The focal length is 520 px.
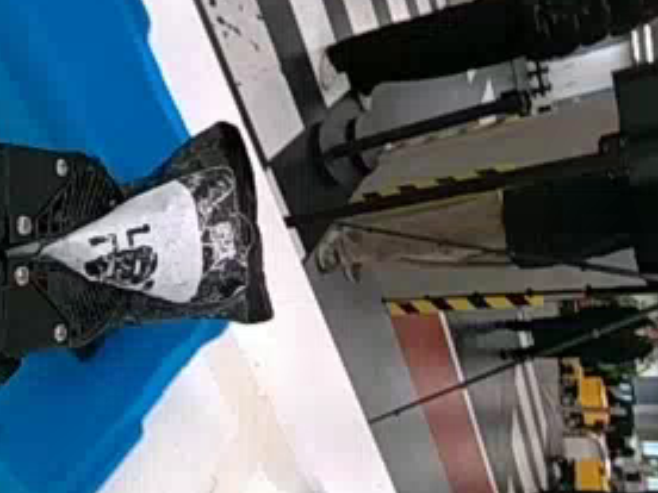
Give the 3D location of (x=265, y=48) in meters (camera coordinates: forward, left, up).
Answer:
(2.196, 0.273, 0.848)

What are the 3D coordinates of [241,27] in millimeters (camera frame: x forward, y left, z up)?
(2050, 351, 882)

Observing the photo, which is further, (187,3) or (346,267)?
(346,267)

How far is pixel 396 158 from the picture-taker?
10.277 ft

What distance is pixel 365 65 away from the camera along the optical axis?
268.5 centimetres

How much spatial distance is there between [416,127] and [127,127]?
2.187m

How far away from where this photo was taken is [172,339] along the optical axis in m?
0.342

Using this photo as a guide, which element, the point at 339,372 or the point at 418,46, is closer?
the point at 339,372

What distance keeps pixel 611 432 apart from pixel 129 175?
10400 millimetres

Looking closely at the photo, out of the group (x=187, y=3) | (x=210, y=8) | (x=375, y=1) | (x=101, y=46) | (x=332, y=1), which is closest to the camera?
(x=101, y=46)

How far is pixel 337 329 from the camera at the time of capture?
249.3 centimetres

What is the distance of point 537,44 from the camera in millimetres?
2310

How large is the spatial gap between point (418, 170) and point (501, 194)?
752mm

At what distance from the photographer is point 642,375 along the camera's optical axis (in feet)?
30.787

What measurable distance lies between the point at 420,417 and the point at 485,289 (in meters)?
1.191

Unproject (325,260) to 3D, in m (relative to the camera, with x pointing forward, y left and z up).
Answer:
(2.359, 0.021, -0.066)

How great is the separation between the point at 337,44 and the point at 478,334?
126.25 inches

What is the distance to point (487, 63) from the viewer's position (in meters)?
2.491

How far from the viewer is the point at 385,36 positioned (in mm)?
2603

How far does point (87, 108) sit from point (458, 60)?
7.878 feet

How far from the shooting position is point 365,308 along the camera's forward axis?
2.812 m

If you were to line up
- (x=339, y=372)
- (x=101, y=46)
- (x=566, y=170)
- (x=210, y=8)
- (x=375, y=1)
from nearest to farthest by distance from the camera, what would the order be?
(x=101, y=46) < (x=339, y=372) < (x=566, y=170) < (x=210, y=8) < (x=375, y=1)
